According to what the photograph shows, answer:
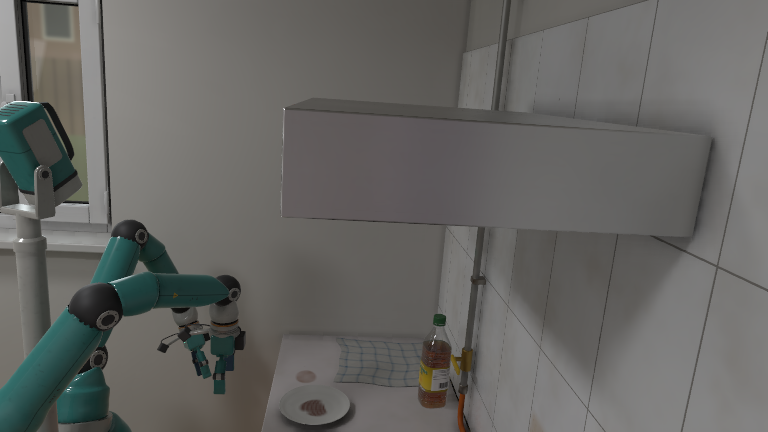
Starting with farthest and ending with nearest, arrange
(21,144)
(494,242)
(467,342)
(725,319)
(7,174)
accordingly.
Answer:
(467,342)
(494,242)
(7,174)
(21,144)
(725,319)

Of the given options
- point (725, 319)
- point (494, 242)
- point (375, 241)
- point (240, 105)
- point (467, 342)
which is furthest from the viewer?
point (375, 241)

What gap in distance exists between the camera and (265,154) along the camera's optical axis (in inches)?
72.41

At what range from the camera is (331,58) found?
178.5cm

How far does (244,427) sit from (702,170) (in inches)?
75.51

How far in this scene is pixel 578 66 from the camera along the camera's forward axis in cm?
93.0

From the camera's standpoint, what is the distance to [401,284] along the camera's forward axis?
1.99 meters

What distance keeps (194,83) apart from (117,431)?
1.06 meters

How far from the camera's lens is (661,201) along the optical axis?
23.54 inches

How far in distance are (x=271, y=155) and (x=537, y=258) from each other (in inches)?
42.16

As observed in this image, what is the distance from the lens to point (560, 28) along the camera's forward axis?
1.01 meters

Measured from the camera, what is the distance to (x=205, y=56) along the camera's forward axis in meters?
1.75

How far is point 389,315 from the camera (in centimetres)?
201.0

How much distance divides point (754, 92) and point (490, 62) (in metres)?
0.99

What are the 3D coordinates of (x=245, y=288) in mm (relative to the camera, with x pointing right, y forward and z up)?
(-496, 1942, -259)

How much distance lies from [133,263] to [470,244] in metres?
0.94

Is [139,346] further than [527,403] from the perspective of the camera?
Yes

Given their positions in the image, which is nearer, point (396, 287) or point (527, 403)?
point (527, 403)

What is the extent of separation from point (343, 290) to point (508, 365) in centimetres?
87.6

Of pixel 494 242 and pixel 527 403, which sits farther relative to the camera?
pixel 494 242

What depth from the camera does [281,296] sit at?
195.9cm

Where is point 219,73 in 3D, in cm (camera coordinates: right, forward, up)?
(-53.6, 176.8, 46.4)

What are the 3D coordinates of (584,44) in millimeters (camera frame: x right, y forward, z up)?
(337, 912, 288)
